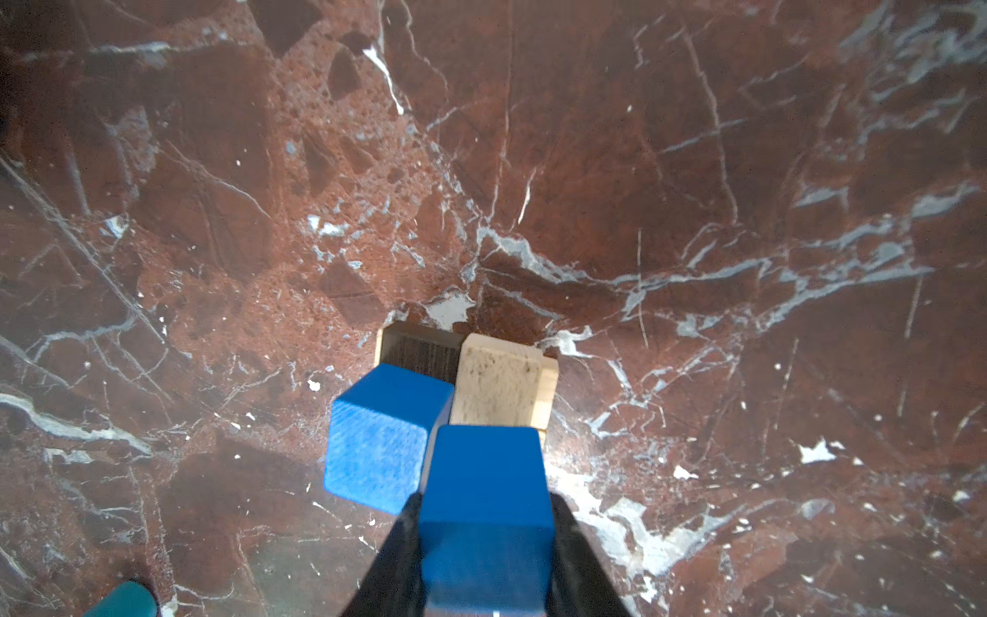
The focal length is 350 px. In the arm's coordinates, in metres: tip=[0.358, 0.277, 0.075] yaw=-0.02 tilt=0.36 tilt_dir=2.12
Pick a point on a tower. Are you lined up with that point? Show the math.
Tower: at (497, 389)
Spot straight below the gripper: (477, 509)
Error right in the picture ≈ 0.000 m
Error up in the picture ≈ 0.018 m
Picture right, in the arm's axes = (cos(yaw), sin(yaw)) = (cos(-0.02), sin(-0.02)) = (1.000, -0.020)
Picture up, in the arm's axes = (-sin(yaw), cos(yaw)) = (0.020, 1.000)
Move = error right · picture right + error up · picture up = 0.000 · (1.000, -0.020) + 0.018 · (0.020, 1.000) = (0.000, 0.018) m
Target = tip + move = (0.358, 0.277) + (0.000, 0.018) = (0.358, 0.295) m
Distance to move = √(0.000² + 0.018²) = 0.018 m
Lined up (within 0.02 m)? 0.018 < 0.02, so yes
